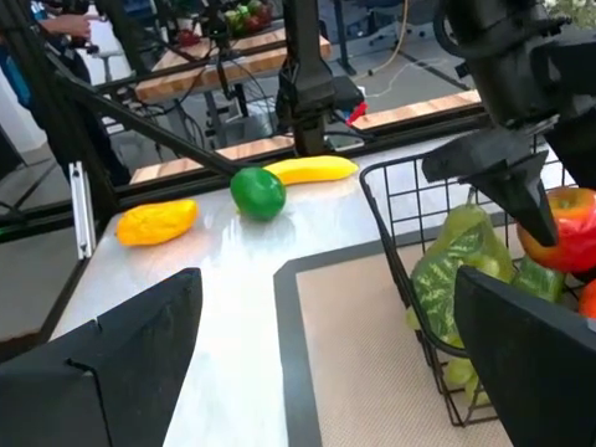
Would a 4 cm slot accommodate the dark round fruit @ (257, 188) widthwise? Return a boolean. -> false
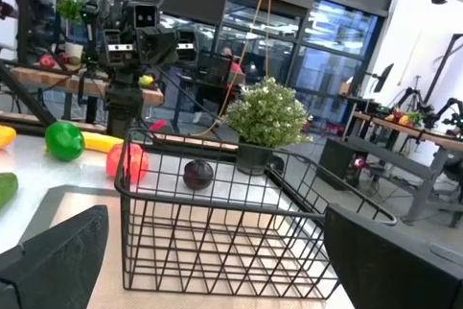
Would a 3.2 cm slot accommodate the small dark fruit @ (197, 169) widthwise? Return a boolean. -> false
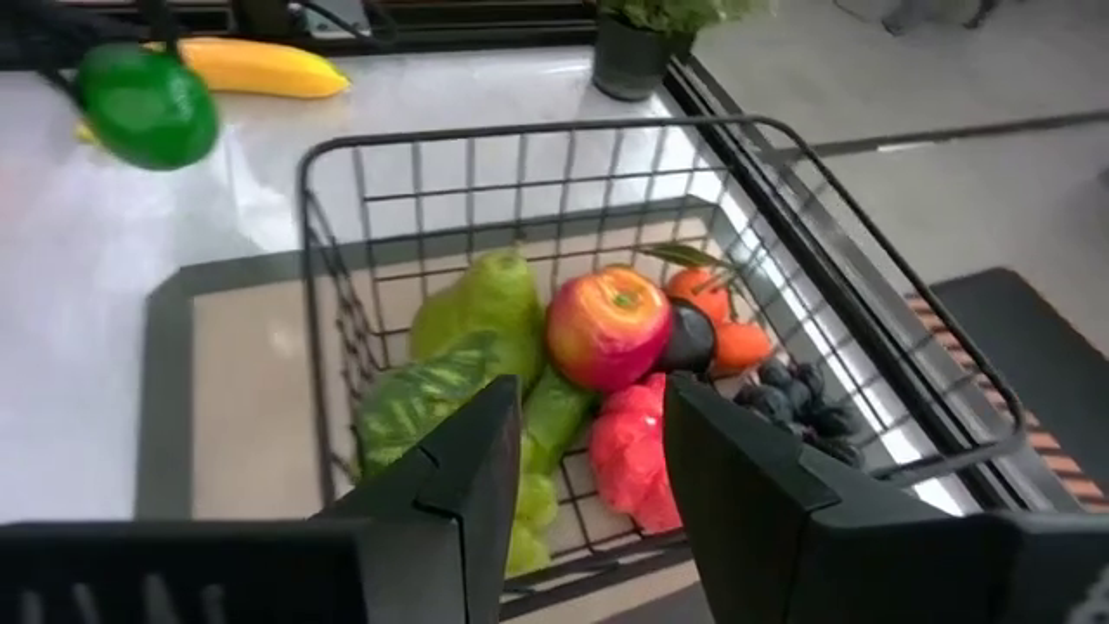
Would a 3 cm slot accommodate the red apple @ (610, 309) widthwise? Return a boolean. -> false
